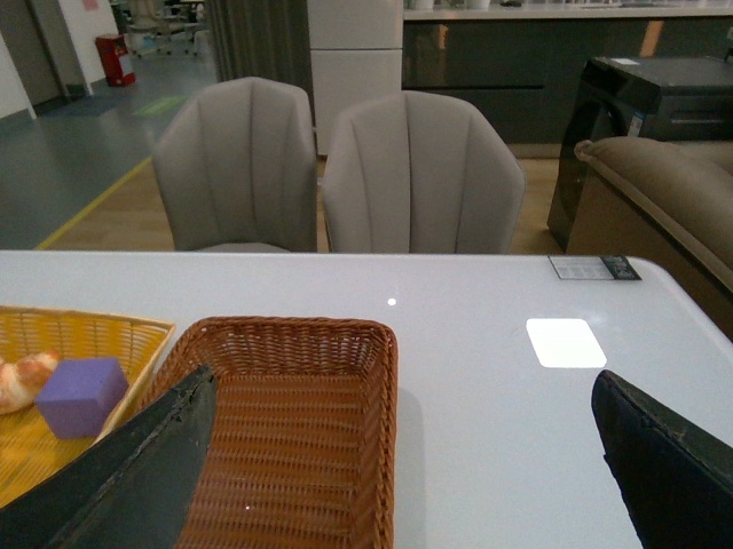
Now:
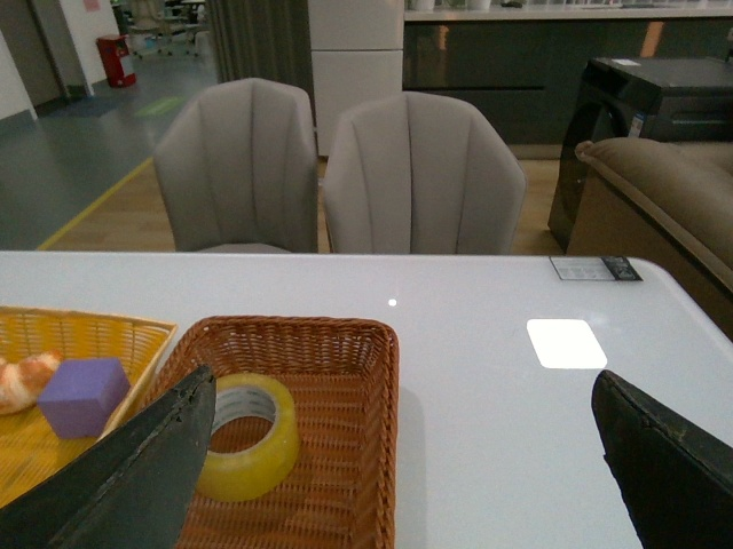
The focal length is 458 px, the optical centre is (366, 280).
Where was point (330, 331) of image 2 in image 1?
[328, 331]
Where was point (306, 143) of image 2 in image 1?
[305, 142]
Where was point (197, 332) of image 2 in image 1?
[195, 333]
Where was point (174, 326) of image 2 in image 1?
[172, 326]
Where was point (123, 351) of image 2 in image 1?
[121, 351]
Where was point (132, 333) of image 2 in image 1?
[130, 332]
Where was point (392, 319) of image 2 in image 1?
[391, 319]
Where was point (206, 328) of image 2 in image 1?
[204, 329]
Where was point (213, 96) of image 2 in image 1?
[212, 95]
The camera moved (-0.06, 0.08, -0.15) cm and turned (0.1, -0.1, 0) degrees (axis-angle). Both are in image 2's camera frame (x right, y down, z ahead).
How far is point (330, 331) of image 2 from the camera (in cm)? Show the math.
In image 1: (328, 331)
Lens distortion: small
With the camera's turn undone = (328, 331) rotated by (-0.1, 0.1, 0) degrees = (329, 332)
Parallax in x = 329 - 330 = -1 px, too small to triangulate
Depth ≈ 53.2 cm
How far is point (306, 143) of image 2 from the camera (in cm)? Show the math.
In image 1: (305, 142)
Lens distortion: small
With the camera's turn undone = (305, 142) rotated by (-0.1, 0.1, 0) degrees = (306, 143)
Parallax in x = 306 - 306 = 0 px, too small to triangulate
Depth ≈ 112.3 cm
